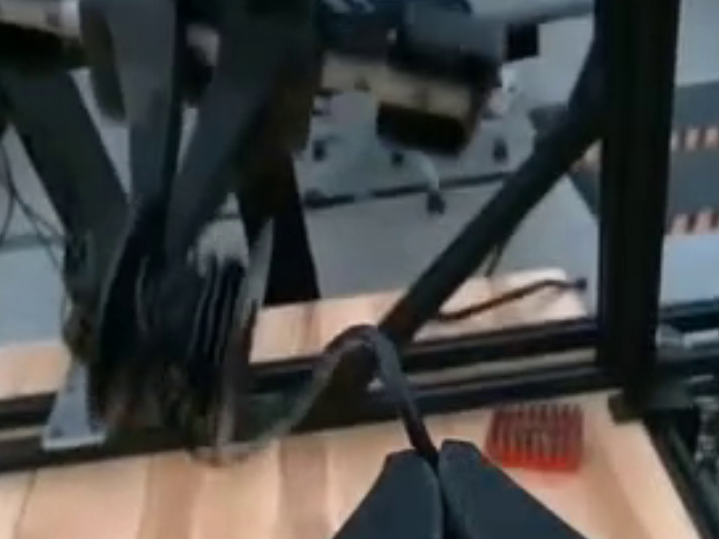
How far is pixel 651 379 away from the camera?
24.98 inches

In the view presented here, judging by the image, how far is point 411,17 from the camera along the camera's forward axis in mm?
266

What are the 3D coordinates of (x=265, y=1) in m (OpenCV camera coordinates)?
(-0.028, -0.080, 0.264)

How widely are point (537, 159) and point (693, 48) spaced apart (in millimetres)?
3151

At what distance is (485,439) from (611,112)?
23.7 cm

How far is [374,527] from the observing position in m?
0.078

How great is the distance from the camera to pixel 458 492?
87 mm

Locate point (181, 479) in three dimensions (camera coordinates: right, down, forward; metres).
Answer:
(-0.131, 0.154, 0.617)

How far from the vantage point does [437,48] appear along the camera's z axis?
26.4 cm

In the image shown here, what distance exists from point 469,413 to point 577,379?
86mm

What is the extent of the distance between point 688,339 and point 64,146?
48.6cm

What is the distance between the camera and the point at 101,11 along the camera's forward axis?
25.4 centimetres

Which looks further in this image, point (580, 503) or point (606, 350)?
point (606, 350)

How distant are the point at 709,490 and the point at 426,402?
206 millimetres

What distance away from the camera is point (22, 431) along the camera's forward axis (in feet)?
2.203

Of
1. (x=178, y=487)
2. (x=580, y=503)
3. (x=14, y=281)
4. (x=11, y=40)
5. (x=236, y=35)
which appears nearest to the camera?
(x=236, y=35)

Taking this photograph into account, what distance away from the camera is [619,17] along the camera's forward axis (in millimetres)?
510

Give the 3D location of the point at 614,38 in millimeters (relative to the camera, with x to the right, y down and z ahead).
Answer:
(151, -136, 518)

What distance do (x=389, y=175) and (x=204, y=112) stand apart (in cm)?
248.1

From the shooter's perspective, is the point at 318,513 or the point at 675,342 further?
the point at 675,342

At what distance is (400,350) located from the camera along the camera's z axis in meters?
0.630

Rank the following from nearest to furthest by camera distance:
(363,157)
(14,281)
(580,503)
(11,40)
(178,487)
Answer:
(11,40) < (580,503) < (178,487) < (14,281) < (363,157)

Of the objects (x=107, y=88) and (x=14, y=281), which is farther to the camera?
(x=14, y=281)
